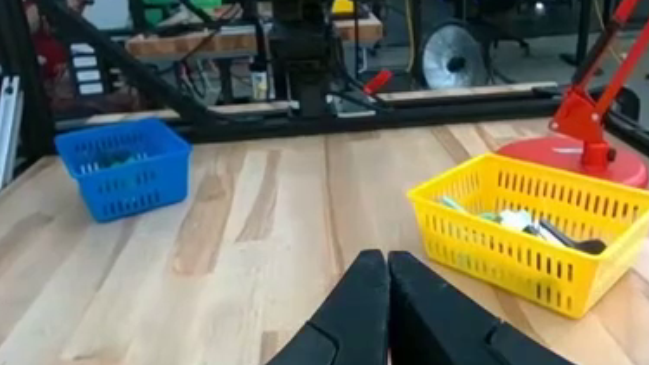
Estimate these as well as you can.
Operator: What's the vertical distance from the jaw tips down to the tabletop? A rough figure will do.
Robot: Around 18 cm.
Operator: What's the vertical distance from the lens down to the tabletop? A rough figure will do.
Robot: Around 24 cm.
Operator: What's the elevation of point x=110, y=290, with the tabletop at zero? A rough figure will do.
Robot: Around 0 cm.
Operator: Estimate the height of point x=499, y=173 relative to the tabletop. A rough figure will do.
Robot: Around 4 cm.
